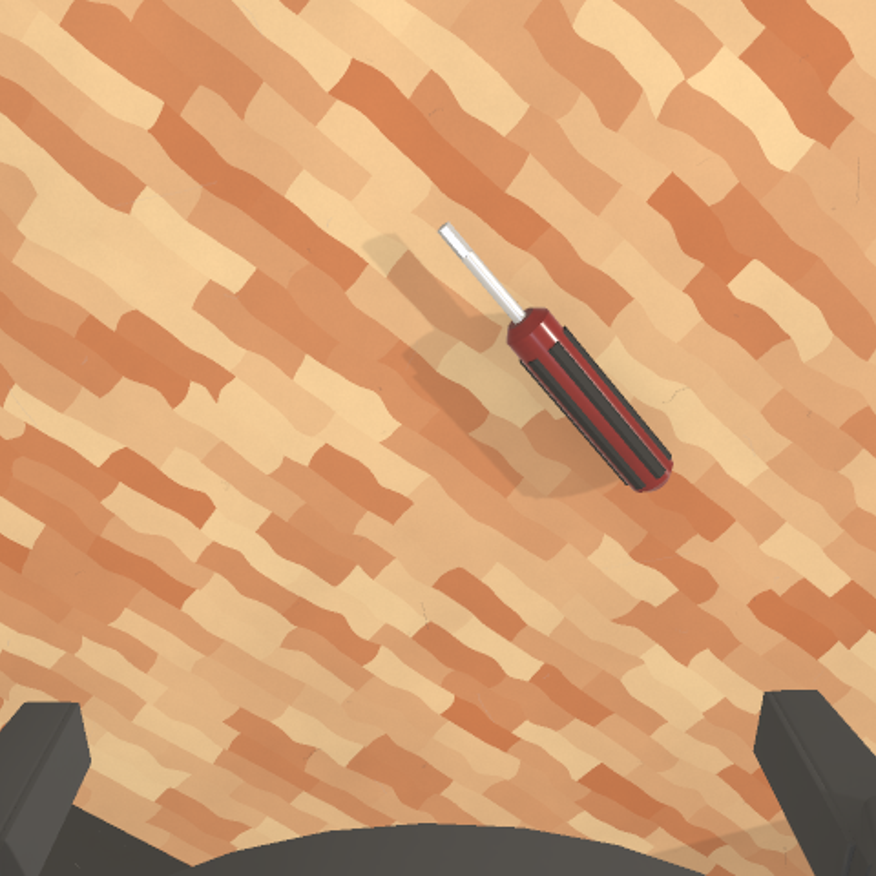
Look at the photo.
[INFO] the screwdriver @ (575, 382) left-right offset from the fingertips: 4 cm to the right.
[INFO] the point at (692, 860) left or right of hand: Right.
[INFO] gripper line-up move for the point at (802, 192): 11 cm to the right, then 5 cm up.
